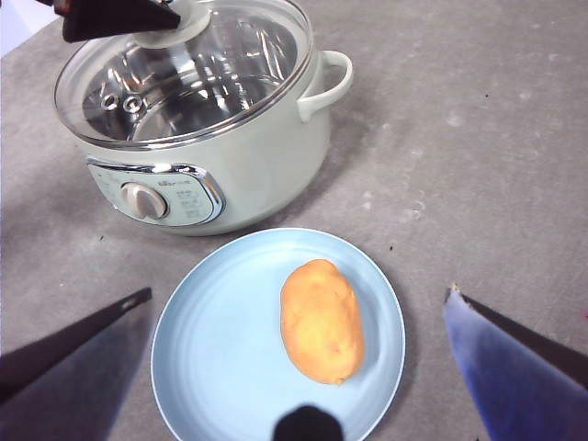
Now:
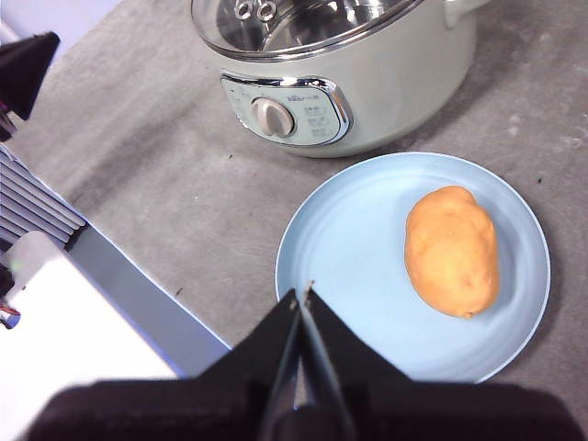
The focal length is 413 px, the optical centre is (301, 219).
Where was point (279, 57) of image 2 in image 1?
[149, 146]
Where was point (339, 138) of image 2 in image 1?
[213, 218]
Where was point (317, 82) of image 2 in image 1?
[187, 168]
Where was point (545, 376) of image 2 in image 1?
[411, 429]
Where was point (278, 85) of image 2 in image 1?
[149, 172]
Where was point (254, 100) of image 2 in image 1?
[123, 185]
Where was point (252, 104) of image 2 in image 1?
[121, 188]
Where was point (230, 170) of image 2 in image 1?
[100, 252]
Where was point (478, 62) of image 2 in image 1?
[335, 147]
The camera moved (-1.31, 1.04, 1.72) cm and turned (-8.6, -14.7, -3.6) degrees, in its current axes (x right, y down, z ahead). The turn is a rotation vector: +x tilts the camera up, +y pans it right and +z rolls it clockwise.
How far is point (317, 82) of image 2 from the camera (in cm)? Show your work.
In image 1: (187, 168)
Lens distortion: small
Without the rotation = (187, 168) rotated by (8.6, 14.7, 3.6) degrees = (299, 102)
Shift in y = 102 - 82 = 20 px
Pixels from centre = 102 - 219 = -117 px
Depth = (focal length × move down - pixels from centre × move ahead) / shift = (413 × 1.04 - (-117) × 1.72) / 20 = (429.52 - (-201.24)) / 20 = 630.76 / 20 = 31.5 cm
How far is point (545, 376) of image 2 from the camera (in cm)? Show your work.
In image 1: (411, 429)
Lens distortion: small
Without the rotation = (411, 429) rotated by (8.6, 14.7, 3.6) degrees = (511, 382)
Shift in x = 511 - 545 = -34 px
Pixels from centre = 511 - 301 = 210 px
Depth = (focal length × move right - pixels from centre × move ahead) / shift = (413 × (-1.31) - 210 × 1.72) / (-34) = (-541.03 - 361.2) / (-34) = -902.23 / (-34) = 26.5 cm
